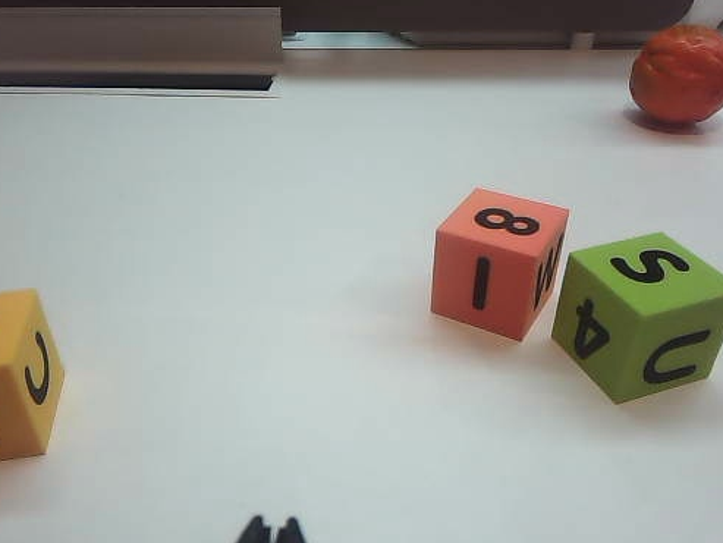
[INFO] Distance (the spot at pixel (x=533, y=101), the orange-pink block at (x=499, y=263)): 0.338 metres
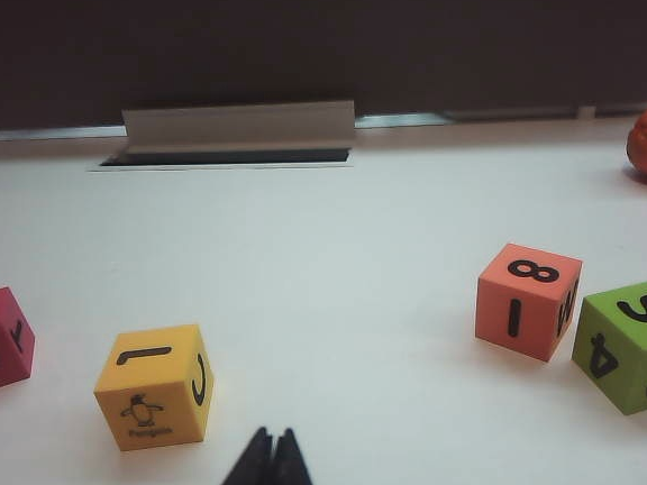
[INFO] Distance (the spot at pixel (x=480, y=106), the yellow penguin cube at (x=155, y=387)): 0.611 metres
